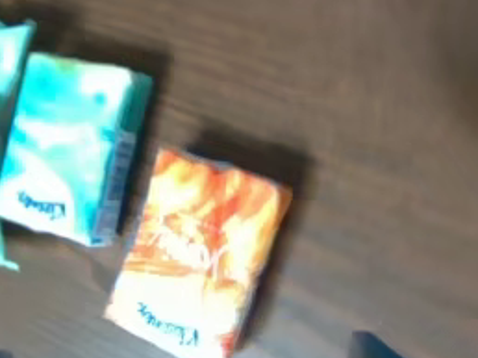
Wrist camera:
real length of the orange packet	71 mm.
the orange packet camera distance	221 mm.
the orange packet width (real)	51 mm.
